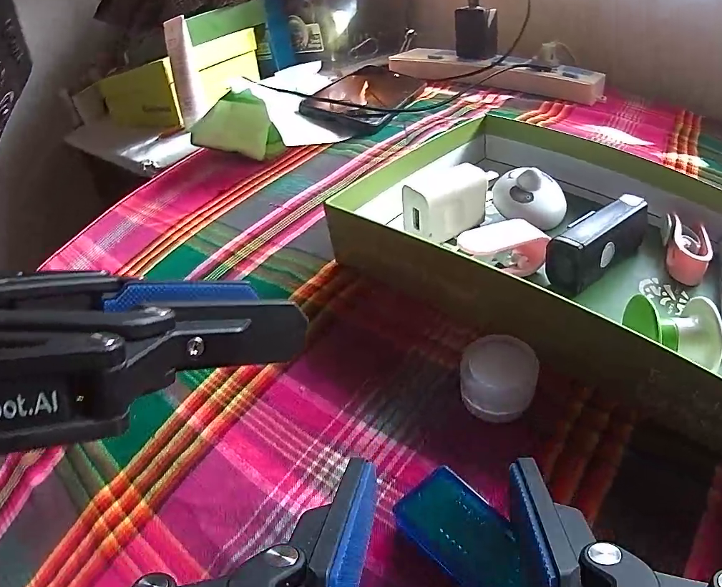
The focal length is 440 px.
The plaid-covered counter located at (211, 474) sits 5.8 inches from the camera.
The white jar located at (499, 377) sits 5.4 inches from the camera.
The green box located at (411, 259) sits 7.0 inches from the camera.
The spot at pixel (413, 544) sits 4.6 inches from the camera.
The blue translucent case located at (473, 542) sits 4.0 inches from the camera.
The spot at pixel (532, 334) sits 6.0 inches from the camera.
